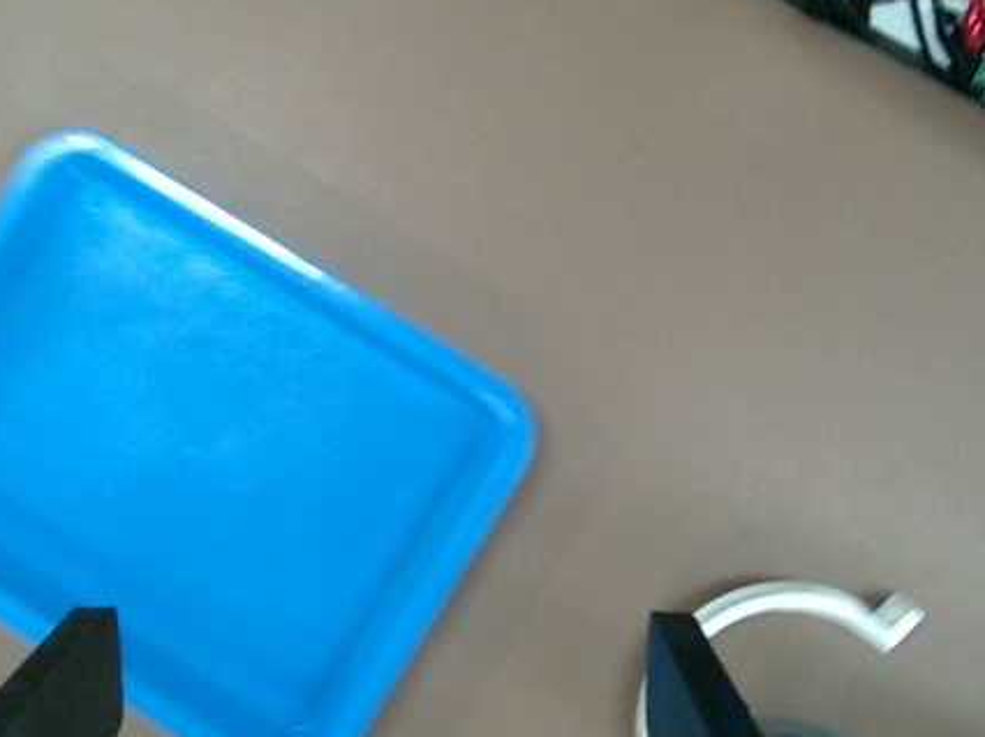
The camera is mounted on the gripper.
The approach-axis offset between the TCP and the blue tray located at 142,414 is thirty-six centimetres.
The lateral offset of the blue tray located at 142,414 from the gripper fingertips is seventeen centimetres to the left.
